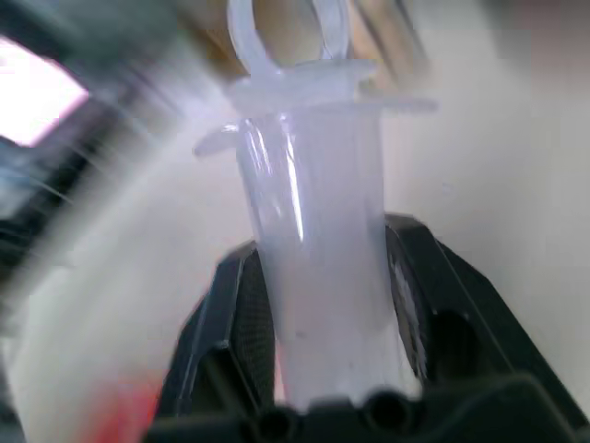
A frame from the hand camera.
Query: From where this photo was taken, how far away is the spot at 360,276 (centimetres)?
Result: around 8.7 centimetres
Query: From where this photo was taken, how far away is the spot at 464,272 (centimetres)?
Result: around 6.6 centimetres
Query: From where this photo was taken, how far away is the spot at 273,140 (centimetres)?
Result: around 8.1 centimetres
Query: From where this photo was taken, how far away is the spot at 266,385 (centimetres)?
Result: around 7.7 centimetres
